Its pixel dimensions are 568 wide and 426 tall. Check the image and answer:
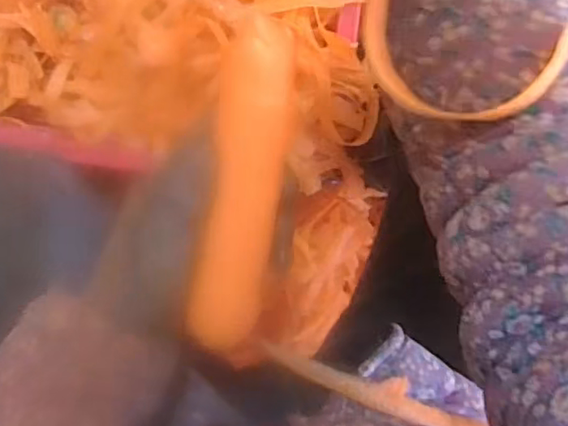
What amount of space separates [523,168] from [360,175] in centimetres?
41.0

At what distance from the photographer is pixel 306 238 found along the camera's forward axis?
652mm

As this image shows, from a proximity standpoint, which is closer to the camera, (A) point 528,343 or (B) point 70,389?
(A) point 528,343

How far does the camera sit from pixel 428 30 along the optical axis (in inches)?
10.37

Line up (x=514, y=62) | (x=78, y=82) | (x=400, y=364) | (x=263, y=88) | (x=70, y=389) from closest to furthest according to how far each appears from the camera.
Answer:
(x=514, y=62) → (x=263, y=88) → (x=70, y=389) → (x=400, y=364) → (x=78, y=82)

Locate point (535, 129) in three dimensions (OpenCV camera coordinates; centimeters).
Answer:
(10.5, -3.5, 25.1)

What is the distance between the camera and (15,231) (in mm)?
378

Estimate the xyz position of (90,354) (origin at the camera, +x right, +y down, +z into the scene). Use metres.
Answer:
(-0.097, 0.071, 0.304)

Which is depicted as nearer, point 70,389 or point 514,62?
point 514,62

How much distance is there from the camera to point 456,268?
288 mm

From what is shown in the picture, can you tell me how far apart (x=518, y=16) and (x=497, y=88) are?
0.030m

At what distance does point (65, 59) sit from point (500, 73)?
19.03 inches

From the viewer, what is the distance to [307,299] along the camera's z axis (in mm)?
667

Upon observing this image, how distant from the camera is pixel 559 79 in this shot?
0.247 metres

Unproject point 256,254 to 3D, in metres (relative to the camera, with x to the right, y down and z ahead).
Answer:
(-0.014, 0.021, 0.308)

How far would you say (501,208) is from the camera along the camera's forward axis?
10.08 inches

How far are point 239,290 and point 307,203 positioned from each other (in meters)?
0.346

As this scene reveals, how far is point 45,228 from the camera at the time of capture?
0.387 metres

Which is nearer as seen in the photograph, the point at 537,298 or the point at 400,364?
the point at 537,298

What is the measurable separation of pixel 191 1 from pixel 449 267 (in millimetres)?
411

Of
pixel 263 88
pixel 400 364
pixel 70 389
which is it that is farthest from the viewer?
pixel 400 364

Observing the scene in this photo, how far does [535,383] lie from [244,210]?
5.71 inches

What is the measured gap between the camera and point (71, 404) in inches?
11.92
